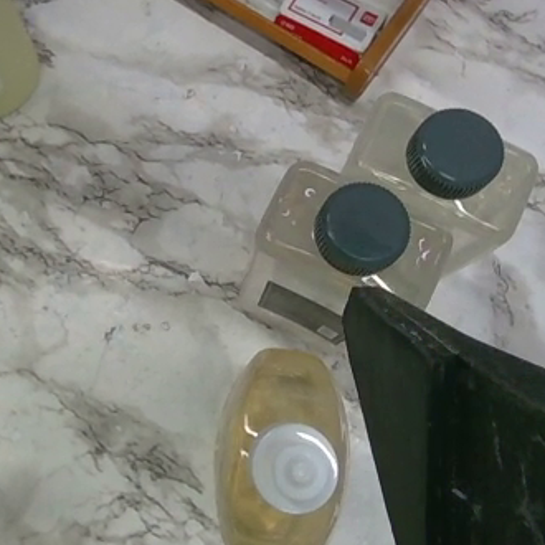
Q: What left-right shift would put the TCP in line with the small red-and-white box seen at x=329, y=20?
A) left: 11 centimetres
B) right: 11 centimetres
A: B
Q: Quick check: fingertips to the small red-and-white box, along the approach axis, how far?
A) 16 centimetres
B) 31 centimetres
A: B
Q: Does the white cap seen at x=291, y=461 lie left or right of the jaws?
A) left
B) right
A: B
